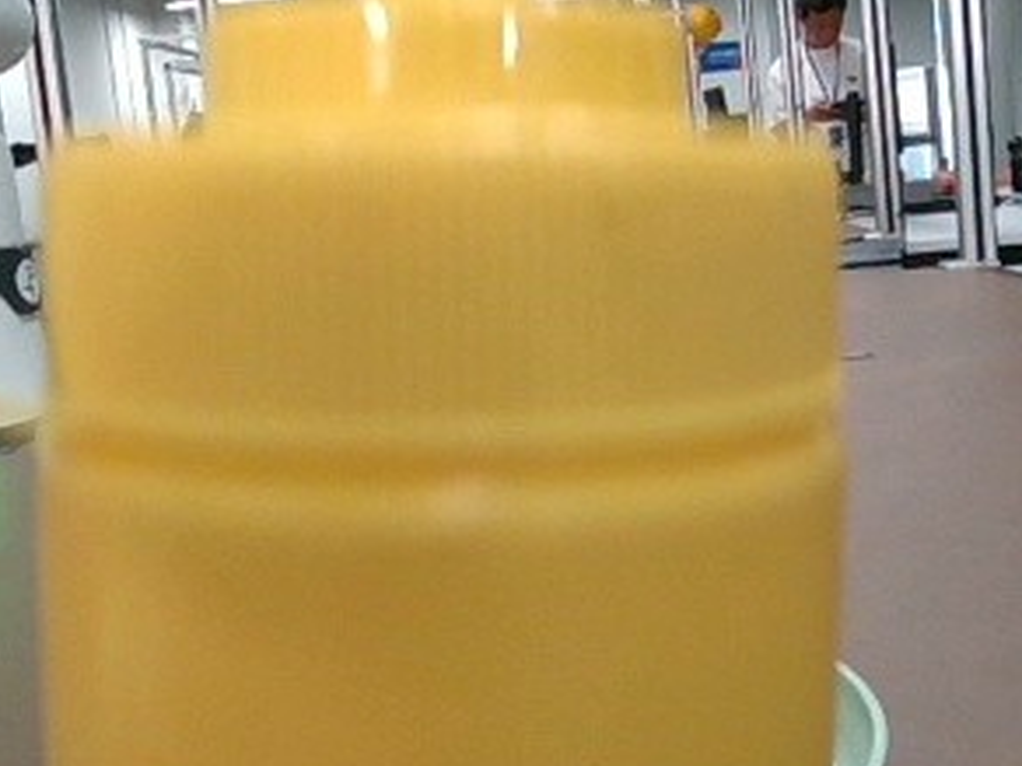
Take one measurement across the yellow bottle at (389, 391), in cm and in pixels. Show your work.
Real size ≈ 5.2 cm
Edge pixels: (50, 391), (838, 391)
Size in pixels = 838 - 50 = 788 px
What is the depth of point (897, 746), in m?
0.37
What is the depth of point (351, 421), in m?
0.08
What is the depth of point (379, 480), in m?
0.08
